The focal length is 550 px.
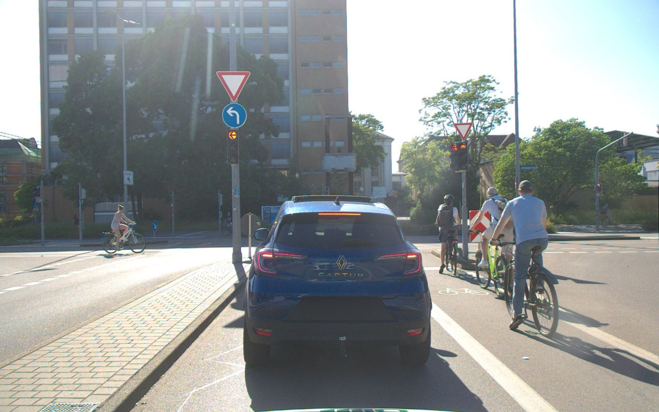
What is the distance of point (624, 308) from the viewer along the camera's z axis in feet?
27.4

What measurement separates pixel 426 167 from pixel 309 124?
17753 mm

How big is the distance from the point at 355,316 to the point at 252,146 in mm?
50806

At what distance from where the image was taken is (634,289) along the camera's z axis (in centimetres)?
1013

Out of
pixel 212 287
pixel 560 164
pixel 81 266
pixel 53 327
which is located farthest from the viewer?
pixel 560 164

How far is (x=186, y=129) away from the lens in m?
50.1

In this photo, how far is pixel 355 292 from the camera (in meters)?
4.85

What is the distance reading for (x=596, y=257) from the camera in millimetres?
15428

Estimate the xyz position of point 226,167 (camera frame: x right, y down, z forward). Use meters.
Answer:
(-10.23, -3.14, 52.37)

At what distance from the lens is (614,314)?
26.0ft

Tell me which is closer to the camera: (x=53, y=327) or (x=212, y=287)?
(x=53, y=327)

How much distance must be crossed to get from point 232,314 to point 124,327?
1.70m

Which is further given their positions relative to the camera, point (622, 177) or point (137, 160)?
point (137, 160)

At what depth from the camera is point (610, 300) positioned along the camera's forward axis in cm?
907

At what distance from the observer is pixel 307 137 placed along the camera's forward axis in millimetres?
79543

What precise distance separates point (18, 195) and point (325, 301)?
3163 inches

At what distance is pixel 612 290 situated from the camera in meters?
10.1

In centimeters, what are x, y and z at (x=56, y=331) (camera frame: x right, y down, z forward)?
(-343, 152, 682)

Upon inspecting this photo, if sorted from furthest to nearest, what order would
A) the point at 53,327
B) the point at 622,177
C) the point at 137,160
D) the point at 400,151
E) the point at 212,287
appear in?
the point at 400,151, the point at 137,160, the point at 622,177, the point at 212,287, the point at 53,327

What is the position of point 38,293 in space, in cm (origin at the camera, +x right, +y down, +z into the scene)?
(-555, 162, 1038)

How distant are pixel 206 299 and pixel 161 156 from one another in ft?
142

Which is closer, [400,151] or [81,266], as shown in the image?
[81,266]

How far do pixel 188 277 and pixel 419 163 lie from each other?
67.3 meters
